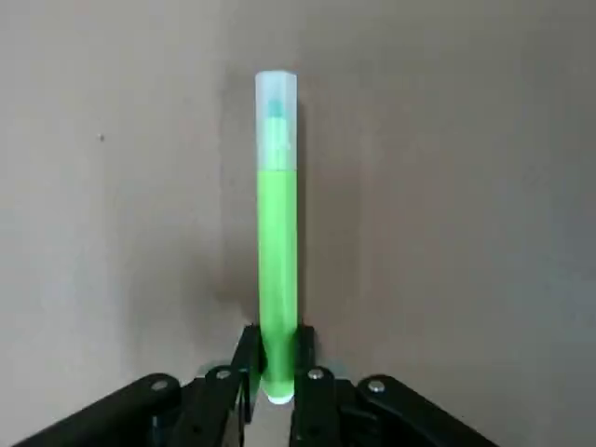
> Looking at this photo, what's the depth of the green pen at x=277, y=238, in inches? Roughly is fine.
5
> What distance is the point at x=442, y=199 from the camera at, in inches? Roughly is fine.
6
> Looking at this photo, what's the depth of the point at x=28, y=405, in inches? Roughly is fine.
7
> At what distance from the camera does the point at x=529, y=358 appear, in inches? Roughly is fine.
6
> Which sits closer to the camera, the point at x=295, y=24 or the point at x=424, y=379, in this frame?
point at x=295, y=24
> distance camera the point at x=494, y=169
(Unit: inches) Roughly is fine.
6
> Determine whether the point at x=137, y=224 is positioned at a distance of less than 10 inches from the camera. Reply YES or NO.
YES.
